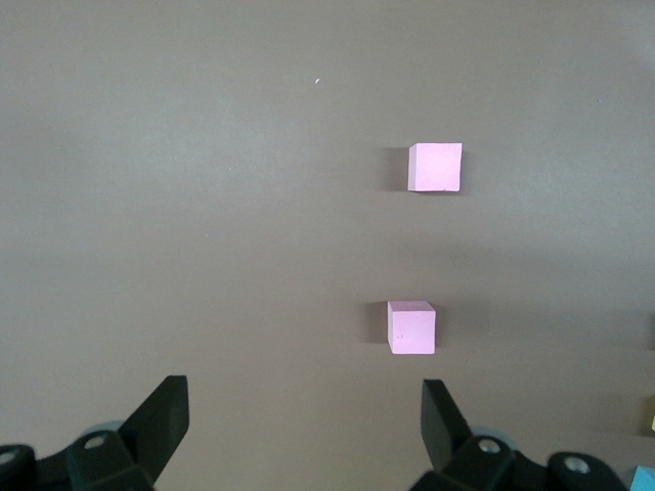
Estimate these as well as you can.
how wide the pink block near <435, 163> is? (Unit: millimetres)

Approx. 68 mm.

